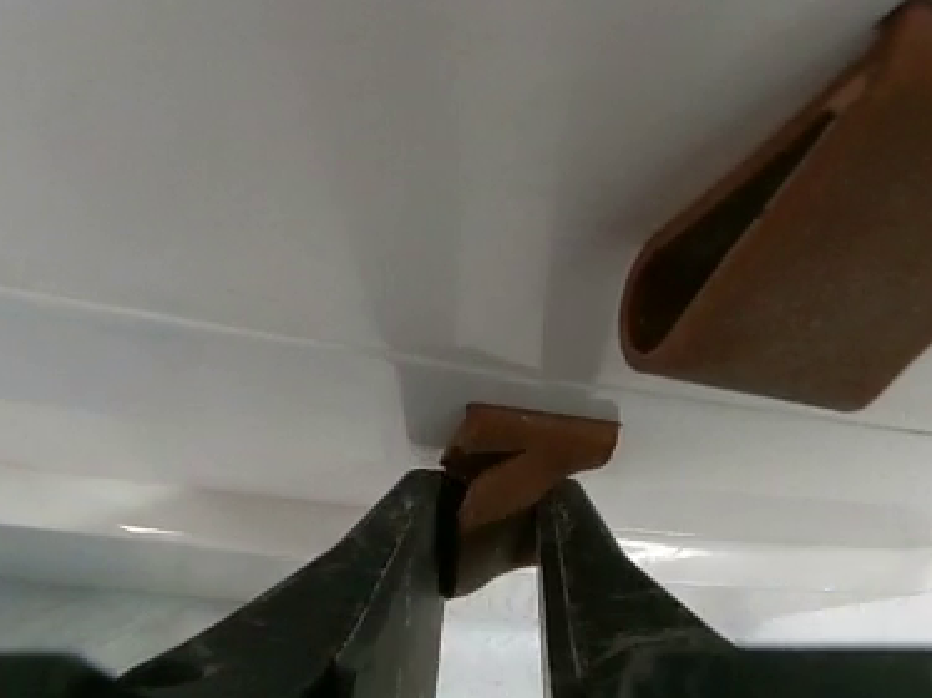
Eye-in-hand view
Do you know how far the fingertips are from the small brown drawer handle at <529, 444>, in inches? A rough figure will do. 1
